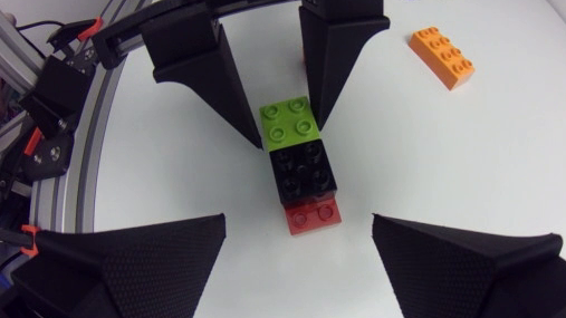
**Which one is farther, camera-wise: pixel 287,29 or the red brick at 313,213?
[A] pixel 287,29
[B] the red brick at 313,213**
A

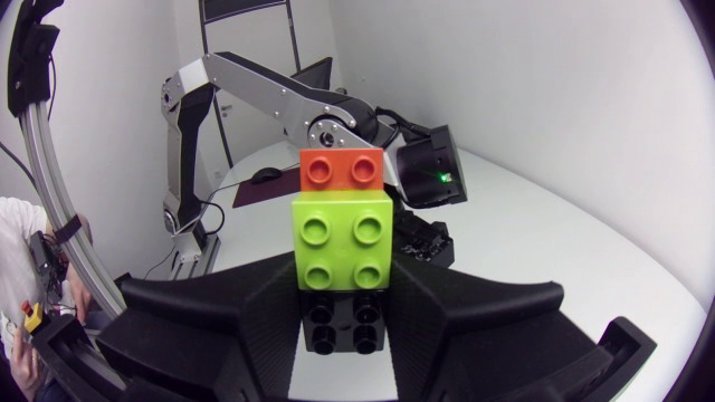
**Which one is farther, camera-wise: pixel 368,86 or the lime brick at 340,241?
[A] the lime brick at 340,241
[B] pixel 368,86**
B

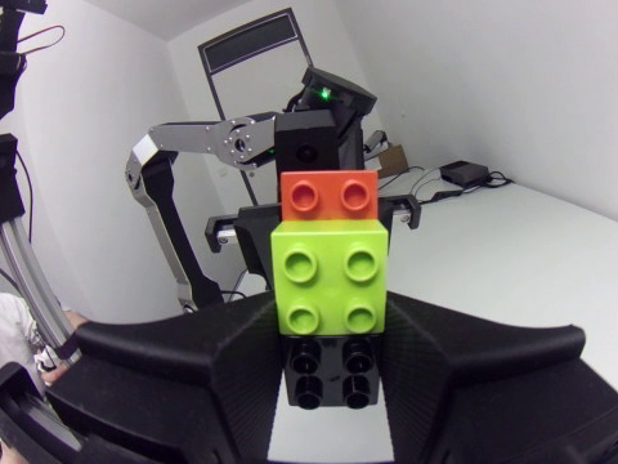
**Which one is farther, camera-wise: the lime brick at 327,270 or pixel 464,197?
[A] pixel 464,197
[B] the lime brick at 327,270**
A

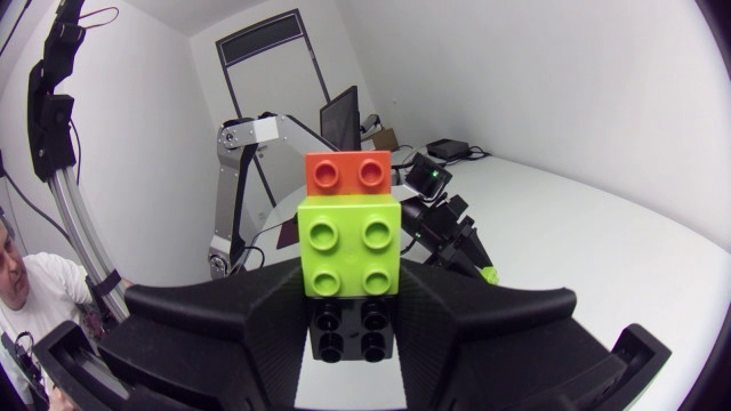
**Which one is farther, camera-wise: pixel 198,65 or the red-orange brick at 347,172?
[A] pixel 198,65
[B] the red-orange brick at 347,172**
A

